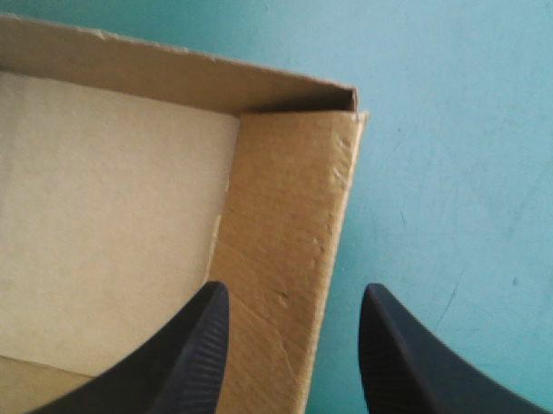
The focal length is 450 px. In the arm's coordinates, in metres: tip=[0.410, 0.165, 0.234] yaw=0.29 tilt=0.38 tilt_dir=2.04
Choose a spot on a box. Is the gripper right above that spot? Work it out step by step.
Box: at (164, 170)
Where the gripper would land: (301, 279)
Offset right in the picture: about -0.088 m
Offset up in the picture: about 0.047 m
Picture right, in the arm's axes = (cos(yaw), sin(yaw)) = (cos(0.29), sin(0.29)) = (0.958, 0.286)
Picture up, in the arm's axes = (-sin(yaw), cos(yaw)) = (-0.286, 0.958)
Move = offset right * picture right + offset up * picture up = -0.088 * (0.958, 0.286) + 0.047 * (-0.286, 0.958) = (-0.098, 0.020) m
New position = tip + move = (0.410, 0.165) + (-0.098, 0.020) = (0.312, 0.185) m
Length of the move = sqrt((-0.098)^2 + 0.020^2) = 0.100 m
Lined up (within 0.02 m)? 0.100 >= 0.02, so no
